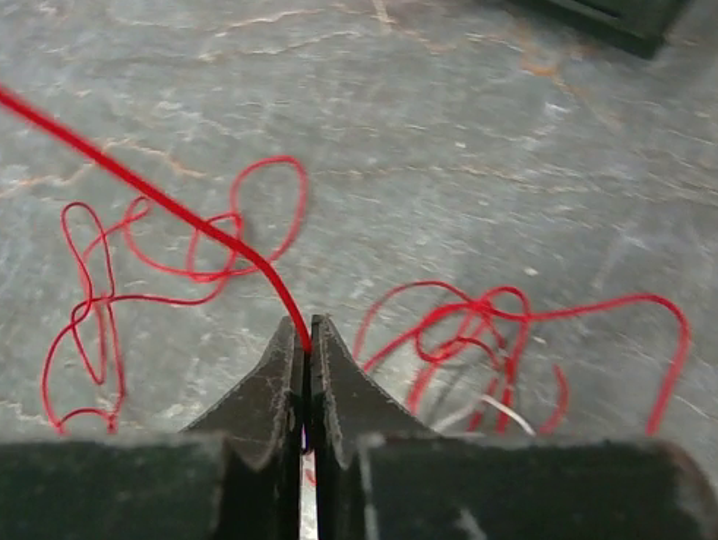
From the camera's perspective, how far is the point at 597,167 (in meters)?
0.22

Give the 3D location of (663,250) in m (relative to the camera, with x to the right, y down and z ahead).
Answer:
(0.105, -0.007, 0.206)

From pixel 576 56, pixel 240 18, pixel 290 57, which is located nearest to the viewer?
pixel 576 56

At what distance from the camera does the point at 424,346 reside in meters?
0.22

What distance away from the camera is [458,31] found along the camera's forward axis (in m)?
0.26

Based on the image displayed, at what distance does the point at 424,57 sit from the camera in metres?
0.26

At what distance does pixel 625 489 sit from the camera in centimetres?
3.3

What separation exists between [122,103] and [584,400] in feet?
0.96

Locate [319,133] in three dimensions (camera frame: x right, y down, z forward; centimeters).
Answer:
(-1.9, -6.5, 27.2)

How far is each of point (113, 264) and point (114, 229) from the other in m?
0.02

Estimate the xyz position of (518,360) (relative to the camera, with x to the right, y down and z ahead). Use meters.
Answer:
(0.057, 0.033, 0.211)

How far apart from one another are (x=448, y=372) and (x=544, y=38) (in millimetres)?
146

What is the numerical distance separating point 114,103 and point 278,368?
0.29 m

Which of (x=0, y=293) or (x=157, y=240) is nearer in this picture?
(x=157, y=240)

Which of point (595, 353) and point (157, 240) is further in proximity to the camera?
point (157, 240)

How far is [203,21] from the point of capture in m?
0.33

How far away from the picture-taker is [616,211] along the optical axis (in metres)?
0.22

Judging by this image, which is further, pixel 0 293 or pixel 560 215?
pixel 0 293

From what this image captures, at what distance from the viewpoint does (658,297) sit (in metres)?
0.20

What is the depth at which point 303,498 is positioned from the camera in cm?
8.1

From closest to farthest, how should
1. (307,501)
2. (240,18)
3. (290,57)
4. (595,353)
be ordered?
(307,501)
(595,353)
(290,57)
(240,18)

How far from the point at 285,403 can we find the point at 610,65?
0.21m

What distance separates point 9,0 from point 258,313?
35.4 centimetres
